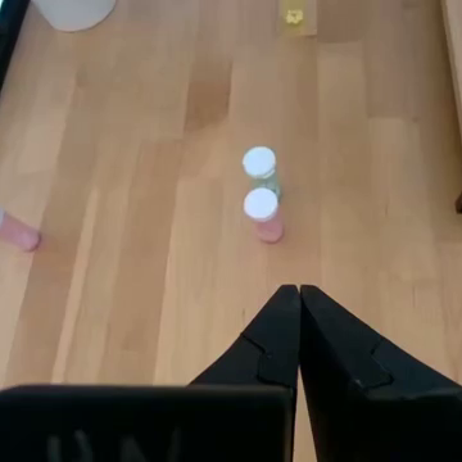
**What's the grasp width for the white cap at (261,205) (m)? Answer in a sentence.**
The width across the white cap at (261,205) works out to 0.026 metres.

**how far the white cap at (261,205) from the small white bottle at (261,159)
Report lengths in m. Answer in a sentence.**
The distance of the white cap at (261,205) from the small white bottle at (261,159) is about 0.041 metres.

